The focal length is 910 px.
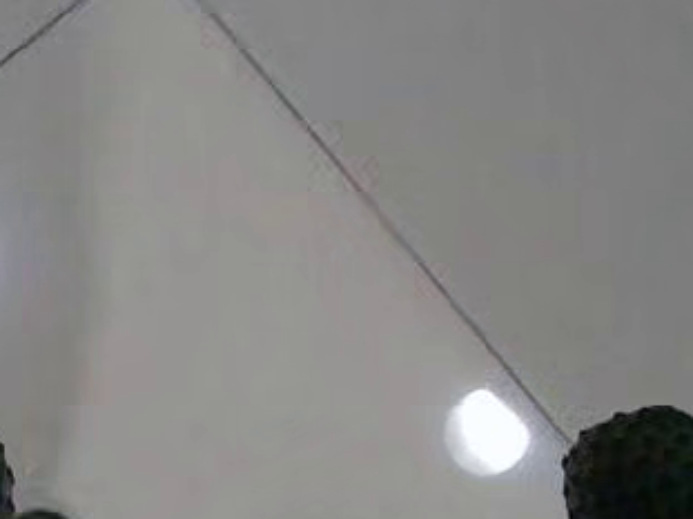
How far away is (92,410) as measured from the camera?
57.8cm

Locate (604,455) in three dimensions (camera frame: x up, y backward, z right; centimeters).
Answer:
(-2.0, -9.6, 2.6)

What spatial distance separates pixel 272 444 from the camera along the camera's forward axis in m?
0.609

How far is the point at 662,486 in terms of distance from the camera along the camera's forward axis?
0.290 ft

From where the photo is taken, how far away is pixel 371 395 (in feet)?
2.079

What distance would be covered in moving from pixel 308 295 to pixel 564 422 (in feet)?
0.695

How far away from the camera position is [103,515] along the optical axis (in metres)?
0.568

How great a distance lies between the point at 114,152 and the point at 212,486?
234 millimetres

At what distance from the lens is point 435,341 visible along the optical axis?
2.143 ft

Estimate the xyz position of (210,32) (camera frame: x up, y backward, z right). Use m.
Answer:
(0.155, -0.636, -0.095)

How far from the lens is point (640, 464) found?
0.092 meters

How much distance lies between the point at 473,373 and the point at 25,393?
31.2 cm

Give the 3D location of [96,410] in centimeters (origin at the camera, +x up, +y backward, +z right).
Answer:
(-9.9, -57.9, -16.5)

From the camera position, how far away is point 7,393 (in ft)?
1.853

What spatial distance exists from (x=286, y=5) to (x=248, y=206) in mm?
144

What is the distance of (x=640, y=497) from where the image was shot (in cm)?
9.1

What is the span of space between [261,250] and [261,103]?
0.102m

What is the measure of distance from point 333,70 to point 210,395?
24.3 centimetres
